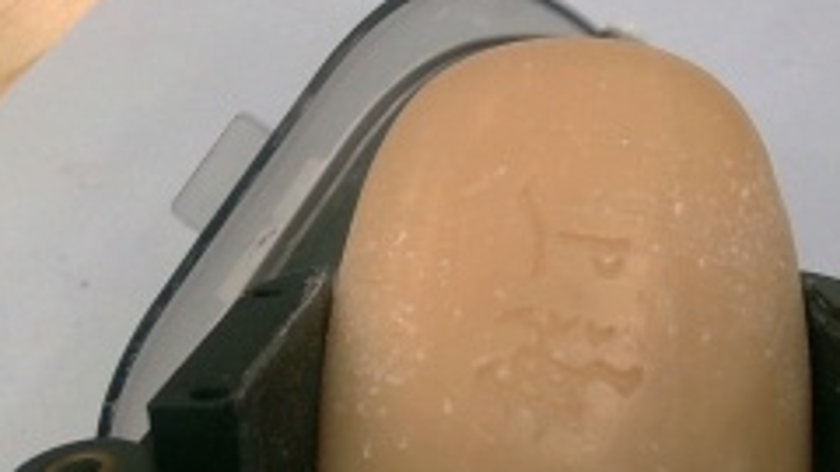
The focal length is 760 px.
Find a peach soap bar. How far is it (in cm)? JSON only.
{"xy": [565, 417], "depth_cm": 8.0}
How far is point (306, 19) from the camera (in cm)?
19.7
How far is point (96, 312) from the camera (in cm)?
18.6
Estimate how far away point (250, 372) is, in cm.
7.7
